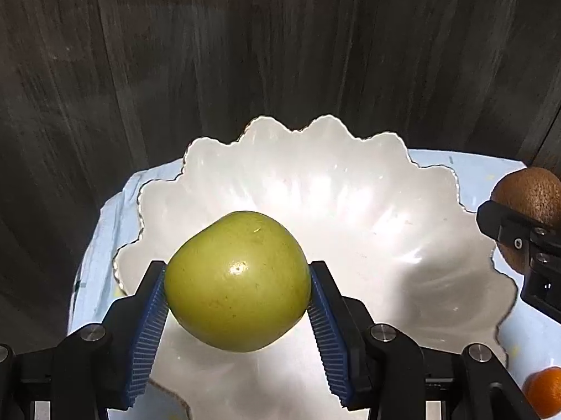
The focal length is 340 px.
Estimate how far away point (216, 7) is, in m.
0.364
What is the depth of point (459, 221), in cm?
24.3
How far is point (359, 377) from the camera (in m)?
0.061
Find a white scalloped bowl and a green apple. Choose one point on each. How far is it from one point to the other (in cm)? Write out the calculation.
White scalloped bowl: at (396, 193), depth ≈ 28.7 cm
Green apple: at (237, 280), depth ≈ 8.9 cm
Difference in the image plane ≈ 14.7 cm
Depth difference = 28.7 - 8.9 = 19.8 cm
Distance = √(difference in the image plane² + depth difference²) = √(14.7² + 19.8²) = 24.7 cm
